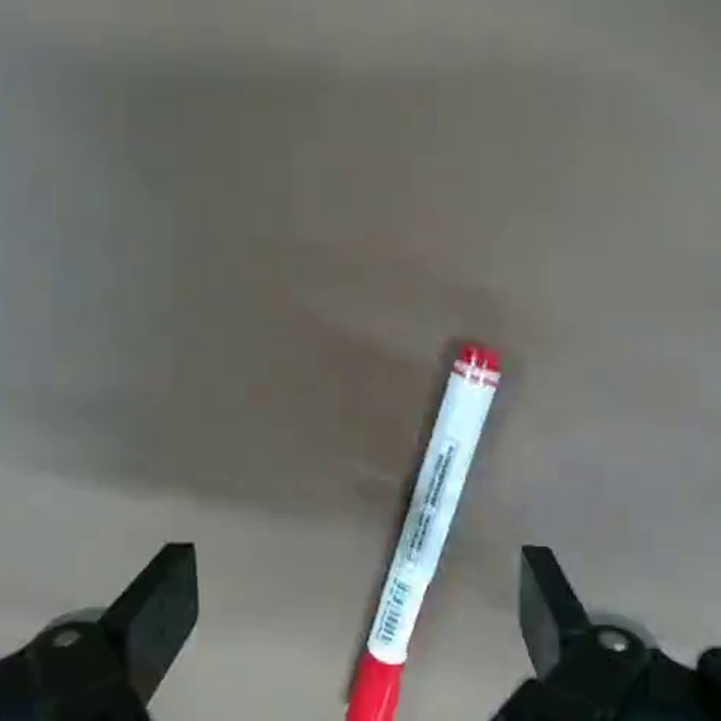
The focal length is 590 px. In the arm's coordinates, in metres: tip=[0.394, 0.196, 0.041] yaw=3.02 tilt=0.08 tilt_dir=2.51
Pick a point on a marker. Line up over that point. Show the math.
Marker: at (474, 375)
Going straight down, the gripper lands at: (361, 504)
Gap right in the picture ~ 0.035 m
Gap up in the picture ~ 0.046 m
Picture right, in the arm's axes = (cos(yaw), sin(yaw)) = (cos(3.02), sin(3.02)) = (-0.993, 0.121)
Picture up, in the arm's axes = (-sin(yaw), cos(yaw)) = (-0.121, -0.993)
Move = gap right * picture right + gap up * picture up = 0.035 * (-0.993, 0.121) + 0.046 * (-0.121, -0.993) = (-0.040, -0.041) m
New position = tip + move = (0.394, 0.196) + (-0.040, -0.041) = (0.354, 0.155) m
Distance to move = sqrt((-0.040)**2 + (-0.041)**2) = 0.057 m
Lined up already (within 0.02 m)? 0.057 >= 0.02, so no
